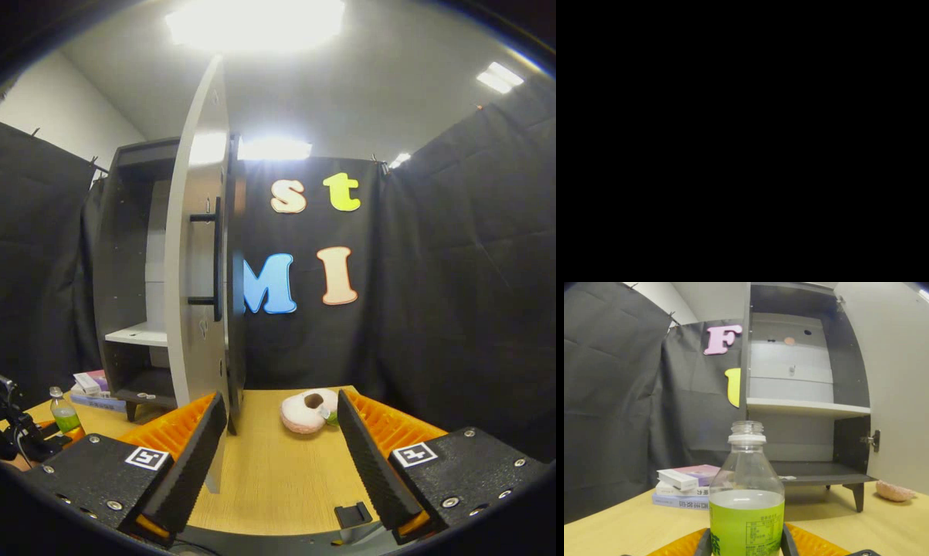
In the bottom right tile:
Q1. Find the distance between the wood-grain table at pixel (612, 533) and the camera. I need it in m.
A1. The wood-grain table at pixel (612, 533) appears at a camera distance of 0.216 meters.

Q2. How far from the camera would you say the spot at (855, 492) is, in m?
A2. Seen from the camera, the spot at (855, 492) lies at a depth of 0.390 meters.

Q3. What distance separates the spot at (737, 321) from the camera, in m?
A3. The camera is separated from the spot at (737, 321) by 1.321 meters.

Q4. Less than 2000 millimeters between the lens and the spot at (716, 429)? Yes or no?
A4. Yes

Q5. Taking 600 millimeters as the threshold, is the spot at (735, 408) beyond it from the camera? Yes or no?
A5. Yes

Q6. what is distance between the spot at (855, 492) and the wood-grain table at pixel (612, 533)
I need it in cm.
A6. The estimated distance from the wood-grain table at pixel (612, 533) to the spot at (855, 492) is 65.5 centimeters.

